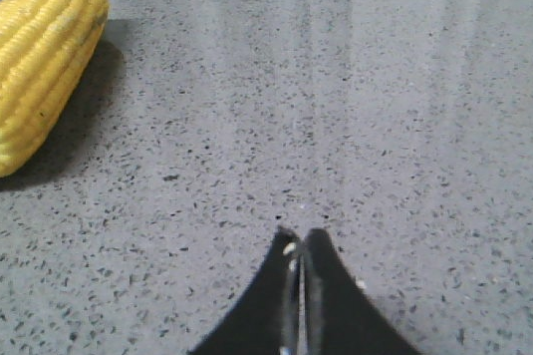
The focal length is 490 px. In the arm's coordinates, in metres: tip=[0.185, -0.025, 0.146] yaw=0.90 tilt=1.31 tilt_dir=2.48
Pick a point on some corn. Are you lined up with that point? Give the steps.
Corn: pixel (33, 67)
Where the gripper would land, going straight down: (310, 353)
Offset right in the picture ≈ -0.107 m
Offset up in the picture ≈ 0.104 m
Picture right, in the arm's axes = (cos(yaw), sin(yaw)) = (cos(0.90), sin(0.90)) = (0.622, 0.783)
Picture up, in the arm's axes = (-sin(yaw), cos(yaw)) = (-0.783, 0.622)
Move = offset right * picture right + offset up * picture up = -0.107 * (0.622, 0.783) + 0.104 * (-0.783, 0.622) = (-0.148, -0.019) m
Goal = tip + move = (0.185, -0.025) + (-0.148, -0.019) = (0.037, -0.044) m
Length of the move = sqrt((-0.148)^2 + (-0.019)^2) = 0.149 m
Lined up (within 0.02 m)? 0.149 >= 0.02, so no
